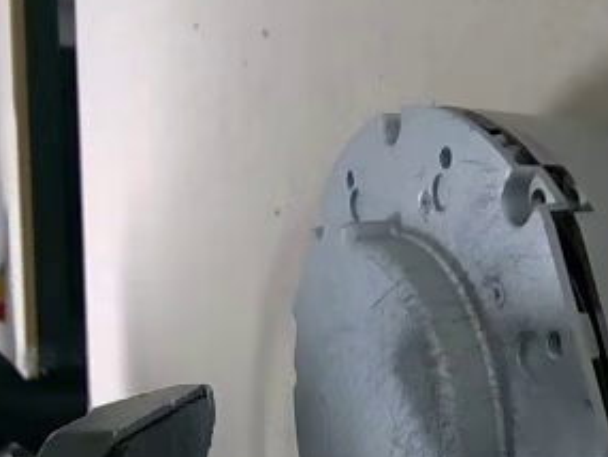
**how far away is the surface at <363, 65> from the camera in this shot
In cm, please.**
Around 19.9 centimeters.

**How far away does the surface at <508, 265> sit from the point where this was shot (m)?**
It's roughly 0.091 meters from the lens.

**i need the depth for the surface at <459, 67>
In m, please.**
The depth is 0.162 meters.

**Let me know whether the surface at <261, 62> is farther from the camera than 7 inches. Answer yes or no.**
Yes.

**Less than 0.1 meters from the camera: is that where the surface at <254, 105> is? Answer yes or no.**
No.

